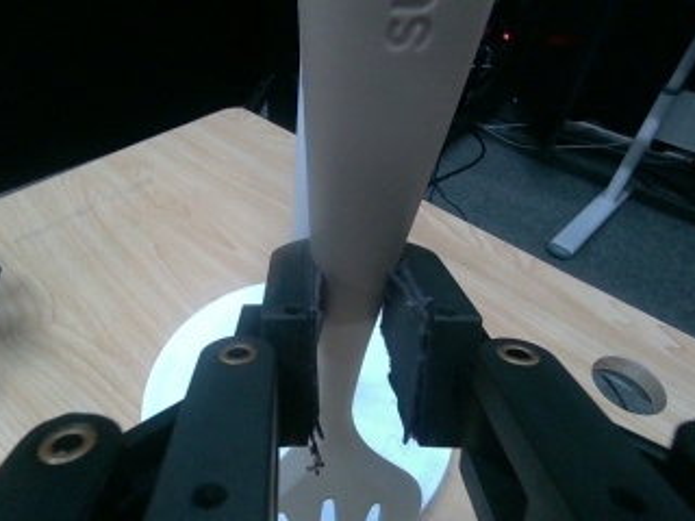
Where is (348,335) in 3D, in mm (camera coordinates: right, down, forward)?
(0, 16, 104)

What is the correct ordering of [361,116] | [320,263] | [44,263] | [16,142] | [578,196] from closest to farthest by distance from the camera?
[361,116], [320,263], [44,263], [16,142], [578,196]

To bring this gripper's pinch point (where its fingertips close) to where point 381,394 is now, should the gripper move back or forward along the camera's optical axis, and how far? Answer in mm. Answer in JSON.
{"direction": "forward", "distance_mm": 217}

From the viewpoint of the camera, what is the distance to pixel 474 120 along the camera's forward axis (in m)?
1.928

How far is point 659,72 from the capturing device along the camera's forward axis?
5.705 feet

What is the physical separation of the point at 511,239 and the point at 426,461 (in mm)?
1248

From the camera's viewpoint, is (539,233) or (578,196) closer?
(539,233)

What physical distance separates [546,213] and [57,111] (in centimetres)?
148.0

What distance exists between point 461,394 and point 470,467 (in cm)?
1.1

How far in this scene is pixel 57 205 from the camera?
0.462 m

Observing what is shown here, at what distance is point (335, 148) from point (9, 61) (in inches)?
53.85

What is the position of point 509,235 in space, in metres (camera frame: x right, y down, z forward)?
(0.480, -0.075, 1.464)

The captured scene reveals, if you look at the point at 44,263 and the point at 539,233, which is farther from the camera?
the point at 539,233

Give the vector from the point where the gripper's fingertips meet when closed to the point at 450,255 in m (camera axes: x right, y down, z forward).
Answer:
(0.098, -0.012, 0.345)

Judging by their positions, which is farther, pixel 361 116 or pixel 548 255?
pixel 548 255

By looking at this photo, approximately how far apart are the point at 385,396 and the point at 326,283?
0.253m

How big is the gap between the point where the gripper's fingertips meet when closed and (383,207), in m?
0.039

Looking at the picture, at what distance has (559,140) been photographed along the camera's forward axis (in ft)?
6.119

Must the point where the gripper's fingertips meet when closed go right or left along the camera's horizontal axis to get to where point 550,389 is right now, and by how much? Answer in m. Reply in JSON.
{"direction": "right", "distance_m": 0.029}

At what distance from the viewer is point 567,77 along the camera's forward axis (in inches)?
65.41

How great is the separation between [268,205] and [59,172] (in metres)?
1.107

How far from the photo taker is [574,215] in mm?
1565

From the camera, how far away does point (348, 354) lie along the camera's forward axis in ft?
0.361

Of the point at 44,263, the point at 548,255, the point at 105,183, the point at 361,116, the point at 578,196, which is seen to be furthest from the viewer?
the point at 578,196

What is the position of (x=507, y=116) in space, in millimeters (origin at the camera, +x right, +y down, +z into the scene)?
(653, -597, 2014)

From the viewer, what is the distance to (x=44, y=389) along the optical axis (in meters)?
0.313

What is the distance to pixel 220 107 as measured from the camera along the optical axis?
1.610 meters
